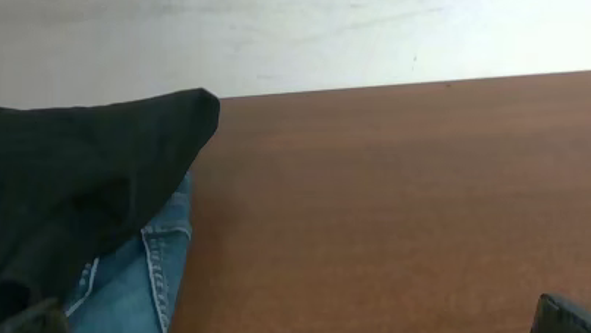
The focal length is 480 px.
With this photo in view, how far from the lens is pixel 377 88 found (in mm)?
614

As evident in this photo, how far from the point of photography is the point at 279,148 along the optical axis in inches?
19.61

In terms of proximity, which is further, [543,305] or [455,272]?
[455,272]

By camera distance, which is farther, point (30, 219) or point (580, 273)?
point (580, 273)

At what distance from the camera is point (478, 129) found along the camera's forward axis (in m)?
0.501

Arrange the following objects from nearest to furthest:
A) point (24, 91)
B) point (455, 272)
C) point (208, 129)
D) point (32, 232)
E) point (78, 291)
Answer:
point (32, 232) < point (78, 291) < point (455, 272) < point (208, 129) < point (24, 91)

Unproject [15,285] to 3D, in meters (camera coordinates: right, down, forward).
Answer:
(-0.131, 0.055, 0.225)

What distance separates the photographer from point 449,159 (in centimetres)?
45.5

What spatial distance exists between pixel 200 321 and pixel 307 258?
8.9 centimetres

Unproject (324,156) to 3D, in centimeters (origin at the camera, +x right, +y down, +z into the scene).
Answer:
(3.0, -1.0, 47.9)

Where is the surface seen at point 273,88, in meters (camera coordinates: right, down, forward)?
(-0.028, -0.102, 0.624)

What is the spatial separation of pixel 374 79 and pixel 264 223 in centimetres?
30.3

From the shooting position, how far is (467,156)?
0.458 meters

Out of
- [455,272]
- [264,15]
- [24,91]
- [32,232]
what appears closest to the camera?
[32,232]

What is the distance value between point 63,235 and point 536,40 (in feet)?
1.892

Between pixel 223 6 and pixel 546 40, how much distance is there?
16.00 inches

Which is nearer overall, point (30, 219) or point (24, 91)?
point (30, 219)

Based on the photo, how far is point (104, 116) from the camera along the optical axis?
1.380 ft

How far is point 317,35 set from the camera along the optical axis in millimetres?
588

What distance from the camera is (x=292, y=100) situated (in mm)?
603

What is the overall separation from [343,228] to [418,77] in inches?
12.25

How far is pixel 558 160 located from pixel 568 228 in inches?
3.94

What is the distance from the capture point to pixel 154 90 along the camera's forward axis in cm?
62.5
